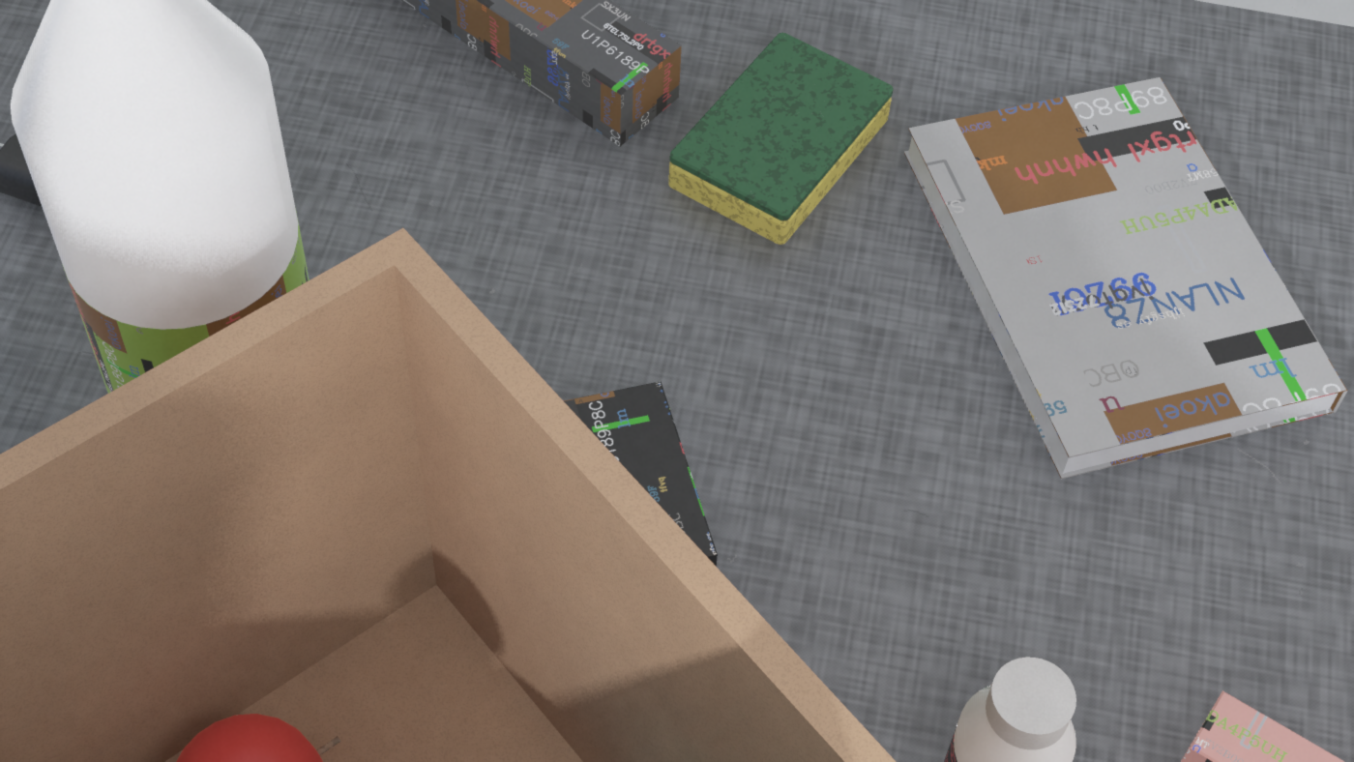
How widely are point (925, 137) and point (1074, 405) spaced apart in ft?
0.552

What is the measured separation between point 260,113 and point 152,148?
0.137 ft

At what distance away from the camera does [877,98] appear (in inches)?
38.10

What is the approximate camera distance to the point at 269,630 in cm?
75.9

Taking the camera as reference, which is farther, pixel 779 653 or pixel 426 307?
pixel 426 307

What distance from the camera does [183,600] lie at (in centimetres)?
70.4

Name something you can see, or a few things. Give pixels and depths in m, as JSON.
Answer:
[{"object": "sponge", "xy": [780, 137], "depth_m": 0.950}]

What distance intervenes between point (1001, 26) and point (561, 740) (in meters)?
0.470

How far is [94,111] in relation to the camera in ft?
2.082

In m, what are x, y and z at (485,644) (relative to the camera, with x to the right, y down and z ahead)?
(-0.080, 0.110, 0.810)

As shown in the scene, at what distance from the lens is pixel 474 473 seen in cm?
69.7

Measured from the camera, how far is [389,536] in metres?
0.771

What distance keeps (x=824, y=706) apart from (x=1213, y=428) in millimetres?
383

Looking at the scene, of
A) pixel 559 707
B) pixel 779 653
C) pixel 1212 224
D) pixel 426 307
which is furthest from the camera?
pixel 1212 224

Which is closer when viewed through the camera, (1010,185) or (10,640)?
(10,640)

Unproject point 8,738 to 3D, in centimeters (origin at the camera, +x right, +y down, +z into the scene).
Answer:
(-23.7, 12.6, 68.9)

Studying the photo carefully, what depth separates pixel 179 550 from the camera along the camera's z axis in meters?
0.680

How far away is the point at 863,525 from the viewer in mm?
854
